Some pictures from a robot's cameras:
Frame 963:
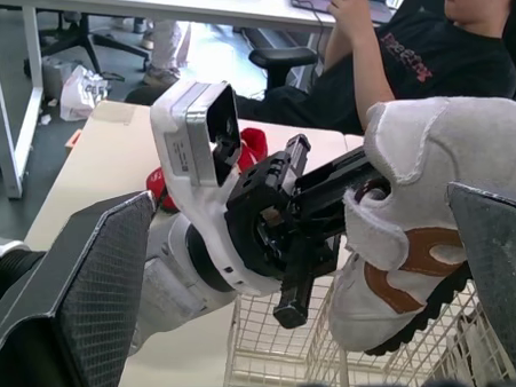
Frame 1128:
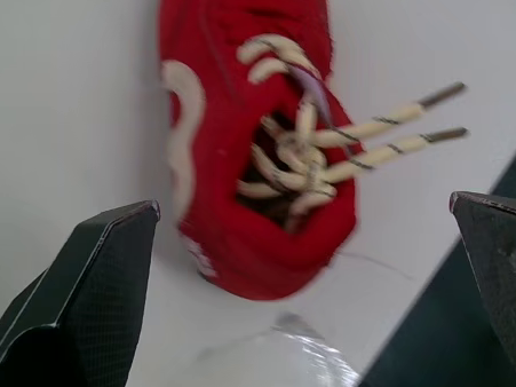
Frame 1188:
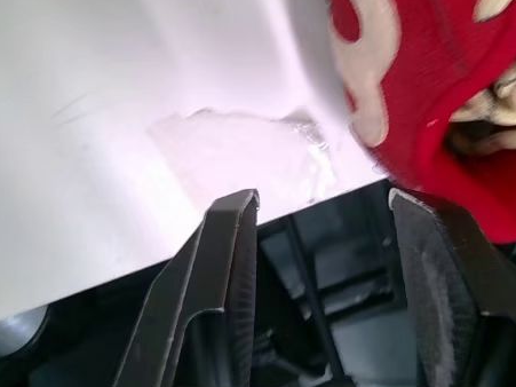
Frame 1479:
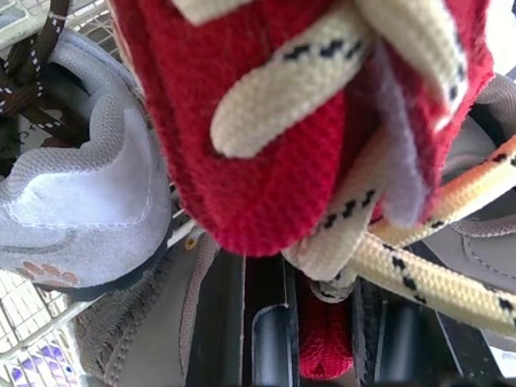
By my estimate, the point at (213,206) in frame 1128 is 134 millimeters from the camera.
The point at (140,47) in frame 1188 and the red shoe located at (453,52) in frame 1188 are 90 millimeters apart.
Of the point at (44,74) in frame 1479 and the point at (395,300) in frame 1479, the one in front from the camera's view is the point at (395,300) in frame 1479.
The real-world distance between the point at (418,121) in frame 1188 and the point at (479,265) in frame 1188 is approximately 49 millimeters.
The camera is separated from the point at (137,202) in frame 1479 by 118 millimeters.
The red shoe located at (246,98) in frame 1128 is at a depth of 137 millimeters.
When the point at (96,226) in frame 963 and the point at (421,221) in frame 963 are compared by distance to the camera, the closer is the point at (96,226) in frame 963.
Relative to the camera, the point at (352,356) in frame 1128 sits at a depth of 187 millimeters.
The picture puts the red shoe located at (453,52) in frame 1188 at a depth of 94 millimeters.
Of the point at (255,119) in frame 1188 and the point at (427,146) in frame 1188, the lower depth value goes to the point at (427,146) in frame 1188.
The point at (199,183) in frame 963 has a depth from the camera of 213 millimeters.
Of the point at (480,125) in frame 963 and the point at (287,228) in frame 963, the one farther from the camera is the point at (287,228) in frame 963.
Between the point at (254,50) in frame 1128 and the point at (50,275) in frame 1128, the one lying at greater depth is the point at (254,50) in frame 1128.
